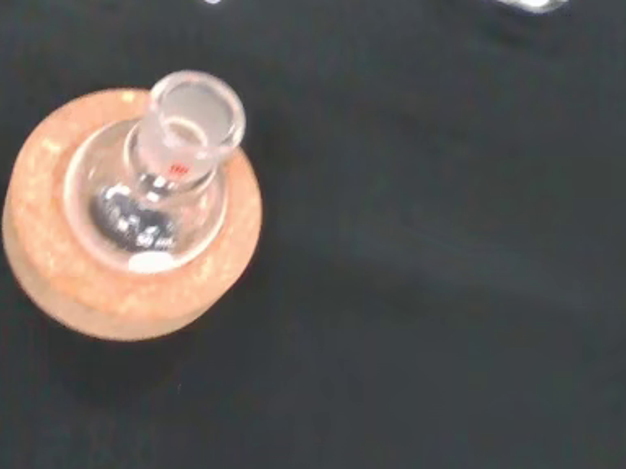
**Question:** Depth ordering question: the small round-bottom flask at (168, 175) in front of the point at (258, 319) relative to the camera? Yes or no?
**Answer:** Yes

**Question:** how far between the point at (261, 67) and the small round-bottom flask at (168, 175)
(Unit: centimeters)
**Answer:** 11.2cm

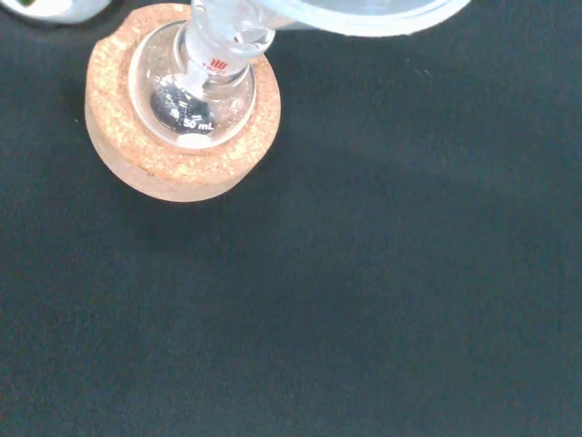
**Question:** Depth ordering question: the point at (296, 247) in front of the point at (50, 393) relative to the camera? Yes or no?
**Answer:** No

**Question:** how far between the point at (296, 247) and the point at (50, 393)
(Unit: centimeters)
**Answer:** 11.8cm

